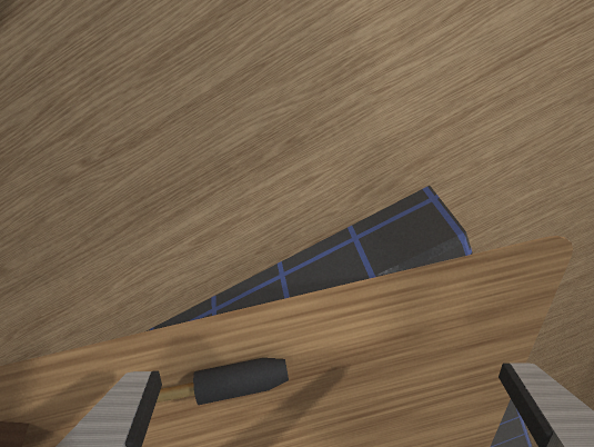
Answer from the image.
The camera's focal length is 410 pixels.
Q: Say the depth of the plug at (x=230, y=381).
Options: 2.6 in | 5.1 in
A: 5.1 in
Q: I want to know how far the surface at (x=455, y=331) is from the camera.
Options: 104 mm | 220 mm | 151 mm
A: 151 mm
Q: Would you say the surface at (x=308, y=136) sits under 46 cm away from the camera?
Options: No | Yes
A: No
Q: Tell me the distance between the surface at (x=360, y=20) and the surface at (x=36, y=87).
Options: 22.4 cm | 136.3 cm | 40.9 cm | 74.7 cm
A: 74.7 cm
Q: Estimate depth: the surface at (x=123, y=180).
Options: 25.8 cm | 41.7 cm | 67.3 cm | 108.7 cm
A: 108.7 cm
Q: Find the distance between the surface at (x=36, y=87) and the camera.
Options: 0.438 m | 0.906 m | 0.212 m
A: 0.906 m
